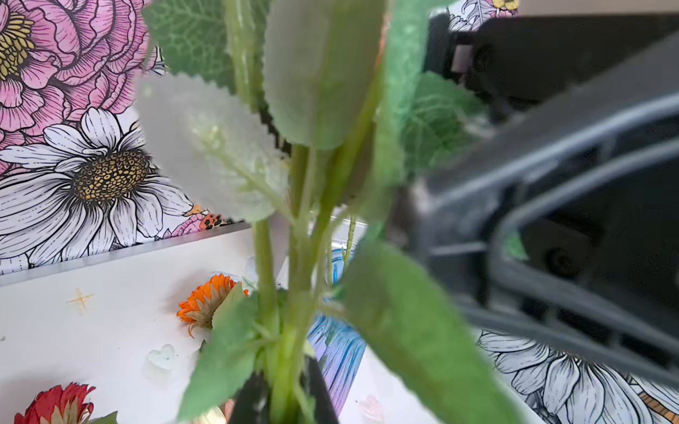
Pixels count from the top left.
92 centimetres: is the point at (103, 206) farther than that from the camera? no
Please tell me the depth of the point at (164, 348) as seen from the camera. around 46.7 centimetres
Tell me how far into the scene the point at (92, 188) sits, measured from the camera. around 46.2 centimetres
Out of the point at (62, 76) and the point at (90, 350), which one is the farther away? the point at (90, 350)
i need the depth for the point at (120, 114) around 42.7 centimetres
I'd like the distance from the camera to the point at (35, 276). around 45.9 centimetres
